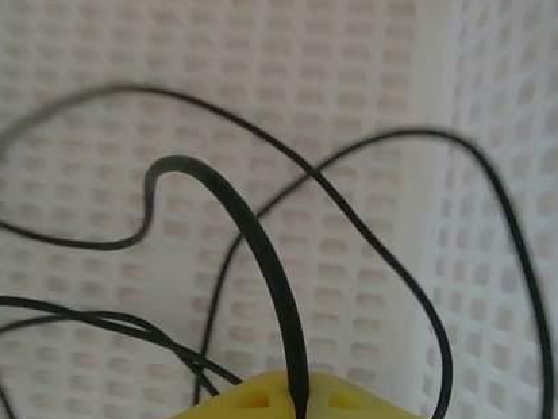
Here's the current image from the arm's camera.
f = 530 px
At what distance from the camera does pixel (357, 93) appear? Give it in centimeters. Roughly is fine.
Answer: Around 20 cm.
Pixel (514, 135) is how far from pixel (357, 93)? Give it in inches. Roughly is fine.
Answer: Around 3 in.
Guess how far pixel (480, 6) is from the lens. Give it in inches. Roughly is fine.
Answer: Around 7 in.
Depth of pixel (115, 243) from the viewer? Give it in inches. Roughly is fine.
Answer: Around 8 in.
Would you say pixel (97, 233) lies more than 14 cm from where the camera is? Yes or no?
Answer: Yes.
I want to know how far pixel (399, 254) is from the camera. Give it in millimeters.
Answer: Around 197 mm.
